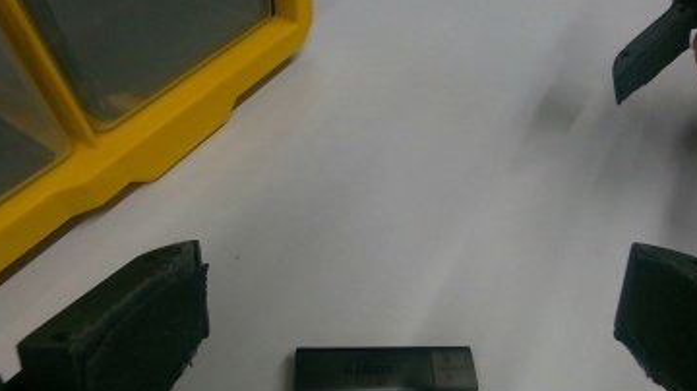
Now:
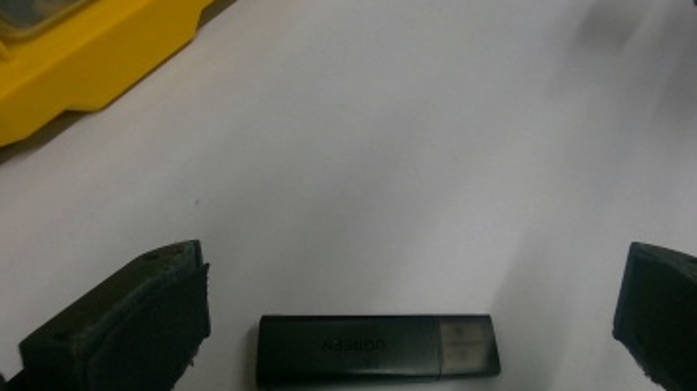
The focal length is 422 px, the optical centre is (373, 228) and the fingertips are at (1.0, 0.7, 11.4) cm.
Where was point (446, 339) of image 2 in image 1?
[436, 365]
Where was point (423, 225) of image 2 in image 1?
[416, 275]
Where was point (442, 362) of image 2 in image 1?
[434, 382]
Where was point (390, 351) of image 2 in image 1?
[395, 374]
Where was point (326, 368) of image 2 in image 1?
[347, 388]
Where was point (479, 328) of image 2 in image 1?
[461, 356]
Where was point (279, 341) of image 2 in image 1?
[311, 367]
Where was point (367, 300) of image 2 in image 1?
[375, 335]
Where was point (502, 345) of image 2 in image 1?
[479, 370]
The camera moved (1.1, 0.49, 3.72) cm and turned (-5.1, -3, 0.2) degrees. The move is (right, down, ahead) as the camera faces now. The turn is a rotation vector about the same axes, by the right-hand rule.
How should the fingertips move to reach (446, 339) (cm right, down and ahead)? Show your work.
Match in image 1: (436, 365)
Lens distortion: small
With the camera's turn undone = (436, 365) rotated by (5.1, 3, -0.2) degrees = (457, 325)
Parallax in y = 325 − 339 = -14 px
Pixels from centre = 325 − 228 = 97 px
Depth = (focal length × move down − pixels from centre × move ahead) ÷ parallax = (422 × 0.49 − 97 × 3.72) ÷ (-14) = (206.78 − 360.84) ÷ (-14) = -154.06 ÷ (-14) = 11.0 cm
Right of the camera = (x − centre x) × depth ÷ focal length = (446 − 373) × 11.0 ÷ 422 = 1.9 cm
Down from the camera = (y − centre y) × depth ÷ focal length = (339 − 228) × 11.0 ÷ 422 = 2.9 cm
From the fingertips = (right, down, depth) − fingertips = (1.9, 2.9, 11.0) − (1.0, 0.7, 11.4) = (0.9, 2.2, -0.4) cm
Would the fingertips close on that exact spot? no
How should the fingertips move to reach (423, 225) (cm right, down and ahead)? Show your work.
Match in image 1: (416, 275)
Lens distortion: small
With the camera's turn undone = (416, 275) rotated by (5.1, 3, -0.2) degrees = (438, 237)
Parallax in x = 438 − 423 = 15 px
Pixels from centre = 438 − 373 = 65 px
Depth = (focal length × move right − pixels from centre × move ahead) ÷ parallax = (422 × 1.1 − 65 × 3.72) ÷ 15 = (464.2 − 241.8) ÷ 15 = 222.4 ÷ 15 = 14.8 cm
Right of the camera = (x − centre x) × depth ÷ focal length = (423 − 373) × 14.8 ÷ 422 = 1.8 cm
Down from the camera = (y − centre y) × depth ÷ focal length = (225 − 228) × 14.8 ÷ 422 = -0.1 cm
From the fingertips = (right, down, depth) − fingertips = (1.8, -0.1, 14.8) − (1.0, 0.7, 11.4) = (0.8, -0.8, 3.4) cm
Would the fingertips close on that exact spot? no
